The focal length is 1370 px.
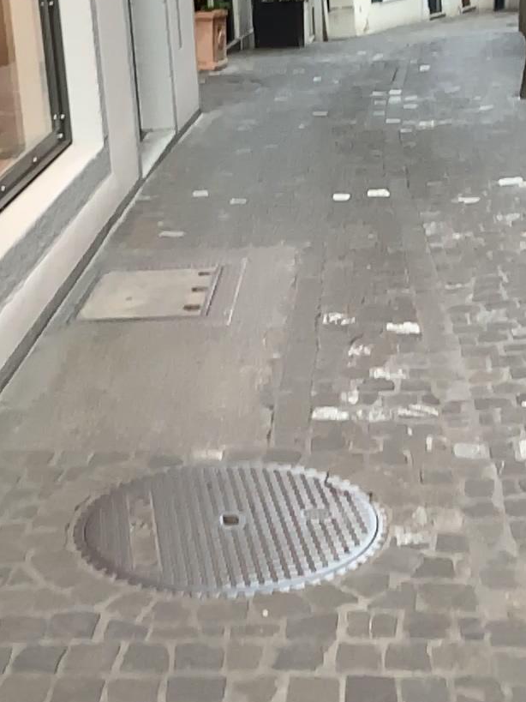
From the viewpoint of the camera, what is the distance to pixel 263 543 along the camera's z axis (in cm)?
311

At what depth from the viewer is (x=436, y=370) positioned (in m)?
4.13

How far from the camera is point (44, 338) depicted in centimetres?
457

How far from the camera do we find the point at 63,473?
3.52 m

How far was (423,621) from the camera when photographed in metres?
2.76

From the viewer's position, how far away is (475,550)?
304cm
